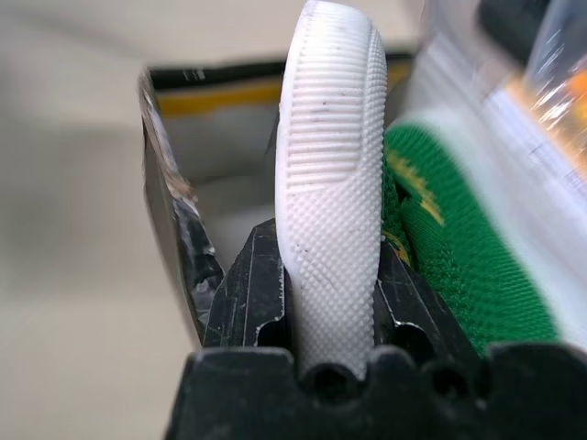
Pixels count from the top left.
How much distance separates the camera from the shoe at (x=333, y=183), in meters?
Close to 0.066 meters.

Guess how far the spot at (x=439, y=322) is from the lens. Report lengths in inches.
I'd say 2.4 inches.

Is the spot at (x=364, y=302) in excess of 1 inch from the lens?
Yes

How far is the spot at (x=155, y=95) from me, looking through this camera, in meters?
The camera is 0.128 meters from the spot at (x=155, y=95).

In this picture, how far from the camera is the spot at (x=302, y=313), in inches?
It's roughly 2.6 inches from the lens.

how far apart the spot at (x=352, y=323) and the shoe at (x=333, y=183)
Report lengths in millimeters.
Roughly 25 millimeters in a straight line.

